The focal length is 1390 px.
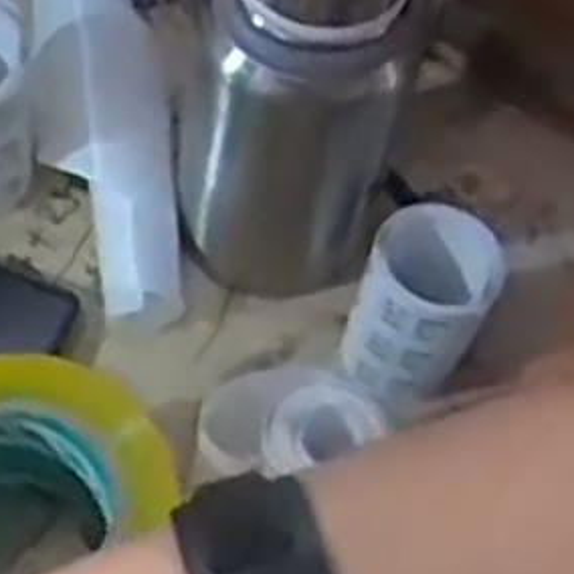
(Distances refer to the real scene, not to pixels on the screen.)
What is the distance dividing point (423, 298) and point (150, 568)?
0.270 metres

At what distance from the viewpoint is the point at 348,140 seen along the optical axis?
2.009 feet

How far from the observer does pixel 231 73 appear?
563 millimetres

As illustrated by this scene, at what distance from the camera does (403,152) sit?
0.868 m

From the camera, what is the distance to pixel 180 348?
68.4 centimetres

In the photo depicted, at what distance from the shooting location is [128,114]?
2.352ft

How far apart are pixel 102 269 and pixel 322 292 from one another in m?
0.116

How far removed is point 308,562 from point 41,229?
1.257 feet

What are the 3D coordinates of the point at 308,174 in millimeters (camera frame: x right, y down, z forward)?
(10, -51, 634)

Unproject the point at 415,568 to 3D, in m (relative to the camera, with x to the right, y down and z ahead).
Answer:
(0.034, 0.074, 0.375)

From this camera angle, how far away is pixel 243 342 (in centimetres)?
69.3

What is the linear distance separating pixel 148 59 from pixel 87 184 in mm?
90

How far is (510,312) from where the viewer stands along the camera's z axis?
0.754 meters

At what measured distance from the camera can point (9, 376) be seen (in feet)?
1.804

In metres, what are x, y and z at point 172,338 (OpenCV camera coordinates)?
(-0.056, 0.025, 0.686)

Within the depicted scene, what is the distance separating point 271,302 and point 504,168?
0.191 meters

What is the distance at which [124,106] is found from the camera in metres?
0.716
